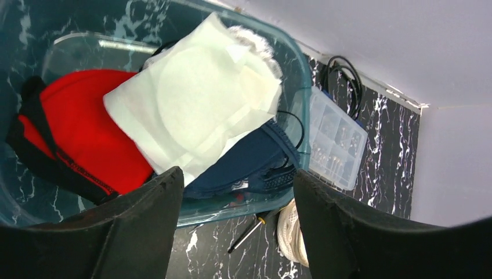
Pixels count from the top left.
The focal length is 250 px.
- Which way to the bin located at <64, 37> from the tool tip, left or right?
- left
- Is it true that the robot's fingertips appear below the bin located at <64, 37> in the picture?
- yes
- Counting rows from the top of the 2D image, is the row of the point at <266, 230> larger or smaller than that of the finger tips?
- larger
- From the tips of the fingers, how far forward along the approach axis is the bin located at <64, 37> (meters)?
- 0.183 meters
